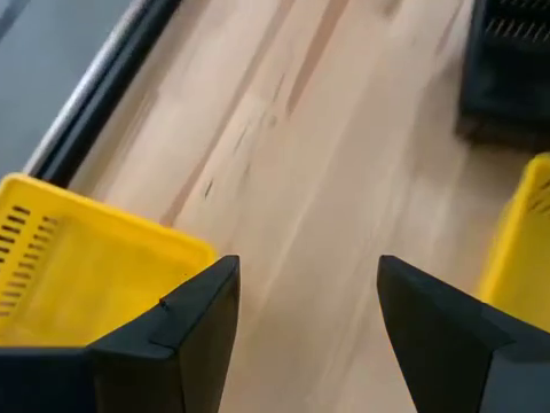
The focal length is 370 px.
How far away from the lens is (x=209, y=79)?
316 millimetres

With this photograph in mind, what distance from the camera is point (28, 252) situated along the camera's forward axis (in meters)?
0.271

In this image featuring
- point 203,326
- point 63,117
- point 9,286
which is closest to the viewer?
point 203,326

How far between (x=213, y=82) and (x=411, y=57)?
0.544 feet

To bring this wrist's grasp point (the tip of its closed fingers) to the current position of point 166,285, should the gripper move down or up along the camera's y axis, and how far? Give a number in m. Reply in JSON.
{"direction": "down", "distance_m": 0.037}

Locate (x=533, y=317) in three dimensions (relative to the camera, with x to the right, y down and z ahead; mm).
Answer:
(170, 73, 239)

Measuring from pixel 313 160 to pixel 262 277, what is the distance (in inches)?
3.80

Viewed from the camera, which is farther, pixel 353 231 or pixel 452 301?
pixel 353 231

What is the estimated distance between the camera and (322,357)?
0.808ft

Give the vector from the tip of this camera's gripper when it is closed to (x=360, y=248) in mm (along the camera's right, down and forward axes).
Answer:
(49, 10, 155)

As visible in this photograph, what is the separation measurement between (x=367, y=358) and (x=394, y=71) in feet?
0.726

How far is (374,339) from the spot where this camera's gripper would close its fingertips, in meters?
0.163

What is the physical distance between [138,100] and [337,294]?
0.227 metres

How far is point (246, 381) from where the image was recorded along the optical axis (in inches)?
9.72

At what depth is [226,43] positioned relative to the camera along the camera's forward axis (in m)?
0.325

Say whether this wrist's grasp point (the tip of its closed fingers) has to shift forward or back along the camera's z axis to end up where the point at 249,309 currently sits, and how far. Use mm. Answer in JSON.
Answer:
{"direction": "forward", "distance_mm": 151}

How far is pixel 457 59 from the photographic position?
29.8cm

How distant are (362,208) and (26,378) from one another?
0.254 m

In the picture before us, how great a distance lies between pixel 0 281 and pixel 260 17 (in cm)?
29.1

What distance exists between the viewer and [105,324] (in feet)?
0.872

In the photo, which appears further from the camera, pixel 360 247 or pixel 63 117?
pixel 63 117

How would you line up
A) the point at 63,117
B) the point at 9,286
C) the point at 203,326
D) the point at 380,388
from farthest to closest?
the point at 63,117 > the point at 9,286 > the point at 380,388 > the point at 203,326

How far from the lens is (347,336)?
0.249m

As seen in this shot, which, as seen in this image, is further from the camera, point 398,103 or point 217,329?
point 398,103

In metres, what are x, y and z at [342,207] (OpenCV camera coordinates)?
(0.050, 0.000, 0.274)

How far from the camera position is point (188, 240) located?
23.8 cm

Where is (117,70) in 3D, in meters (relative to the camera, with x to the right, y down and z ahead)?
(-0.134, -0.115, 0.316)
